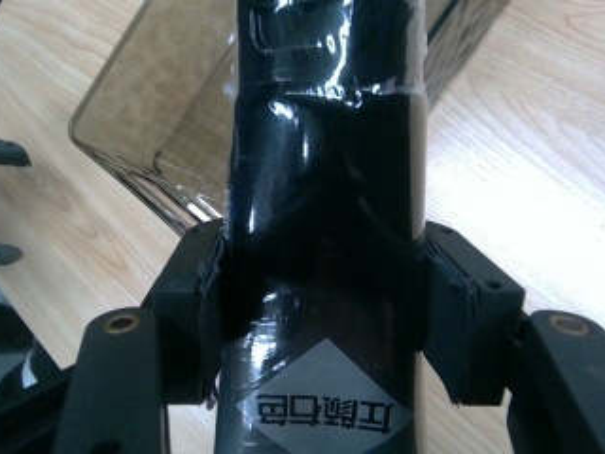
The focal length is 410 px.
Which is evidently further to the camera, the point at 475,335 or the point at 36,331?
the point at 36,331

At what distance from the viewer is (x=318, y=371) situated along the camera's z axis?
0.08 meters

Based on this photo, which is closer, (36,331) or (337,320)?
(337,320)

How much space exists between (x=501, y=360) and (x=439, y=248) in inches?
0.97

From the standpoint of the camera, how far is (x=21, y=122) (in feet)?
1.18

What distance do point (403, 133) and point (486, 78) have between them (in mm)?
193

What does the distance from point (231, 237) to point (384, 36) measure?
48 millimetres

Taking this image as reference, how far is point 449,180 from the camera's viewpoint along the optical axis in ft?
0.78

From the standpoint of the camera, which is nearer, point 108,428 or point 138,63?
point 108,428

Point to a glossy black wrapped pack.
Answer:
(322, 190)

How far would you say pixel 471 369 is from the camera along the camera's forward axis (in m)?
0.08

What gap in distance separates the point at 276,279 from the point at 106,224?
277 mm

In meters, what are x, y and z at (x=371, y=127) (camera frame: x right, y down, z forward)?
(0.013, -0.018, 0.077)

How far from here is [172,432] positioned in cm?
27.4

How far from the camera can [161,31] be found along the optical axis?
0.809 ft

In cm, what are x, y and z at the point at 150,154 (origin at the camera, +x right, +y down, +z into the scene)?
(-11.1, -5.3, 29.4)

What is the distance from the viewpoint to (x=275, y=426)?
0.258ft

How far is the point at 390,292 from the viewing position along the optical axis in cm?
8.1
